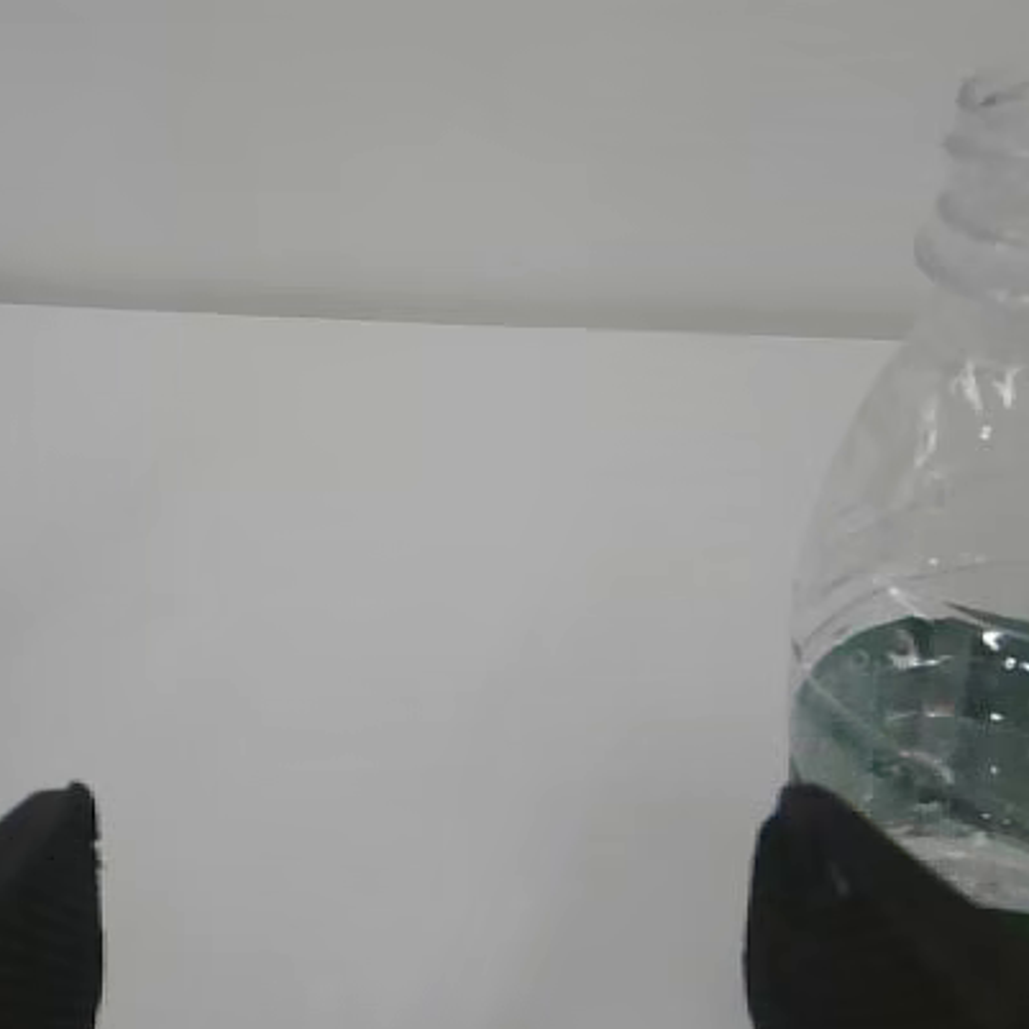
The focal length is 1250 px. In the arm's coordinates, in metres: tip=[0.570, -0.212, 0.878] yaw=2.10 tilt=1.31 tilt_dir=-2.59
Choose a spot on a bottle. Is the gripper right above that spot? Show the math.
Bottle: pixel (1017, 595)
Spot straight below the gripper: below the image
Error right in the image ≈ 0.075 m
Error up in the image ≈ 0.042 m
Image right, in the arm's axes = (cos(yaw), sin(yaw)) = (cos(2.10), sin(2.10)) = (-0.505, 0.863)
Image up, in the arm's axes = (-sin(yaw), cos(yaw)) = (-0.863, -0.505)
Move = error right · image right + error up · image up = 0.075 · (-0.505, 0.863) + 0.042 · (-0.863, -0.505) = (-0.074, 0.044) m
Goal = tip + move = (0.570, -0.212) + (-0.074, 0.044) = (0.496, -0.168) m
Distance to move = √((-0.074)² + 0.044²) = 0.086 m
Lined up (within 0.02 m)? 0.086 ≥ 0.02, so no
